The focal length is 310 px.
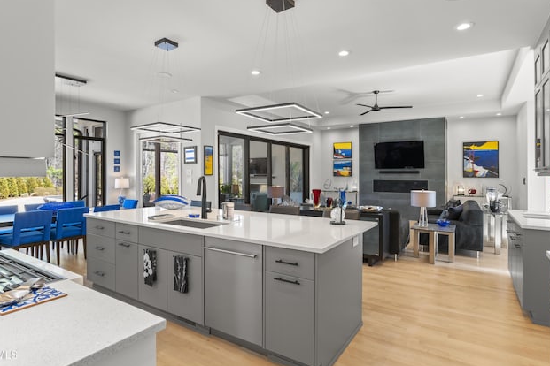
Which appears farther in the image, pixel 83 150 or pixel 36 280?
pixel 83 150

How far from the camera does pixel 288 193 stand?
30.1 feet

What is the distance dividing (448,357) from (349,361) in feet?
2.43

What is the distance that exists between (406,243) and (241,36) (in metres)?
4.23

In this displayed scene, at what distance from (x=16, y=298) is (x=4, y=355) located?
1.23 feet

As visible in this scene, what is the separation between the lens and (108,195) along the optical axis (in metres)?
7.16

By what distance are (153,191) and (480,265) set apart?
21.6 feet

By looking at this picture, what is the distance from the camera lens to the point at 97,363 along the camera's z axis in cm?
89

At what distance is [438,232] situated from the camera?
477cm

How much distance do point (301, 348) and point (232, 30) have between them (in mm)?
3098

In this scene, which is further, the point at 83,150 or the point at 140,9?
the point at 83,150

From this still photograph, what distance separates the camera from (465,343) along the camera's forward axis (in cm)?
252

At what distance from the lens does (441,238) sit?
5258 mm

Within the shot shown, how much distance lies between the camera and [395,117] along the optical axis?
861 centimetres

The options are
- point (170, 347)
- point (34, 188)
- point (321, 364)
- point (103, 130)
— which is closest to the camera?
point (321, 364)

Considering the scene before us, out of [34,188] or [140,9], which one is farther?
[34,188]

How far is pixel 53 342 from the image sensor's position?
0.88m

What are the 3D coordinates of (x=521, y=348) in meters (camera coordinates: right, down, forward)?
(1.90, 1.28, 2.44)

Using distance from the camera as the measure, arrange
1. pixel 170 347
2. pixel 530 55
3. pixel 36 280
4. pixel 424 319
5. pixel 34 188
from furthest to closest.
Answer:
pixel 34 188 → pixel 530 55 → pixel 424 319 → pixel 170 347 → pixel 36 280

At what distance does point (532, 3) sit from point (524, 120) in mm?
4640

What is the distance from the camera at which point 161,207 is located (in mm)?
3862

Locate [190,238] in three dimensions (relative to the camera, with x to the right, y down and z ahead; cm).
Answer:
(-70, 46, 261)

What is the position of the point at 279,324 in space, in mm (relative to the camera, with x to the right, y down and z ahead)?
(29, 977, 2155)
